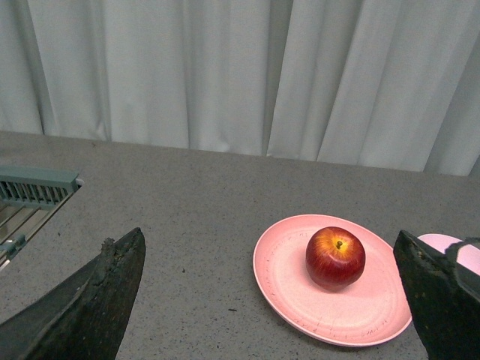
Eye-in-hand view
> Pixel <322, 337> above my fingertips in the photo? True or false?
False.
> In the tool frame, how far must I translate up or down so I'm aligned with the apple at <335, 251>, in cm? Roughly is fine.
Move the gripper 20 cm down.
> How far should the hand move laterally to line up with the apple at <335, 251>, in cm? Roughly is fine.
My estimate is 11 cm to the right.
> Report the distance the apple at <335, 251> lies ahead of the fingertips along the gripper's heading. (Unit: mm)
The apple at <335, 251>: 213 mm.
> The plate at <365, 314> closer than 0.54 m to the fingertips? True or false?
true
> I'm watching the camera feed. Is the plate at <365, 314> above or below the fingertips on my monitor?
The plate at <365, 314> appears below the fingertips in the shot.
